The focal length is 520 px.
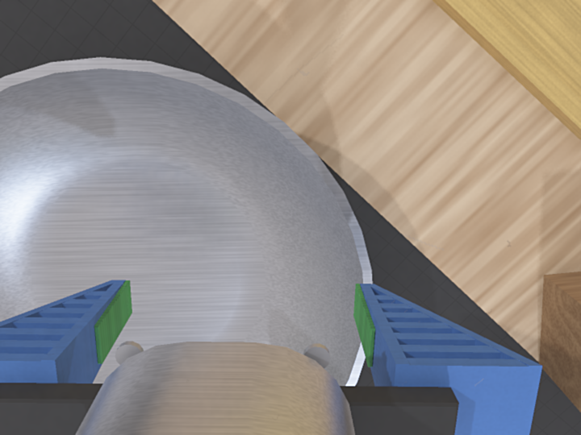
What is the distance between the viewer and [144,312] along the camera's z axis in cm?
20.3

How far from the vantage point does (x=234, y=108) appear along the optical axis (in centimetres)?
15.7

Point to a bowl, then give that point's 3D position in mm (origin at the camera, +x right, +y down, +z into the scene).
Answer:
(174, 210), at (-43, -3, 192)

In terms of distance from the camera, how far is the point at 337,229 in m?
0.172

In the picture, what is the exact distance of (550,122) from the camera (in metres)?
0.190

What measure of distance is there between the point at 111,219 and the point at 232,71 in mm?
70

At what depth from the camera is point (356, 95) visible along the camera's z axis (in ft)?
0.609

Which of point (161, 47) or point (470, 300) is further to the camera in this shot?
point (470, 300)

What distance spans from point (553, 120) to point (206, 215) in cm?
13.2

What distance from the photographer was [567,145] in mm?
193

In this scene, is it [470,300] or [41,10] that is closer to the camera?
[41,10]

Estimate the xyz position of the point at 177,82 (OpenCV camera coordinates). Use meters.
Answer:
(-0.033, -0.040, 0.152)

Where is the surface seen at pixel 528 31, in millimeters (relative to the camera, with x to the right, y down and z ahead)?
(82, -64, 178)

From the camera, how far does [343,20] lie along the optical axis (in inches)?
7.03

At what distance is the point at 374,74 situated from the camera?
7.24 inches

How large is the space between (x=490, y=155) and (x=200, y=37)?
0.113 m

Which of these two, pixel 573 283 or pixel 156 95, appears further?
pixel 573 283

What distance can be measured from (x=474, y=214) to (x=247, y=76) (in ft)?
0.329
